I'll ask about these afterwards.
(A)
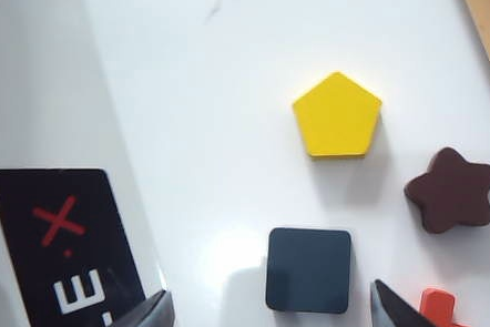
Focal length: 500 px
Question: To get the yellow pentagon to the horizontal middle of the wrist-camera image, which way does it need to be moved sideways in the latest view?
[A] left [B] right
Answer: A

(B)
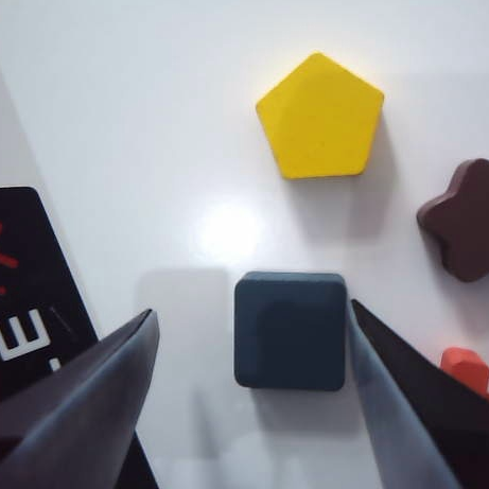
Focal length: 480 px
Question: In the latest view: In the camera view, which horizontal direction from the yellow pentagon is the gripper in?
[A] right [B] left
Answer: B

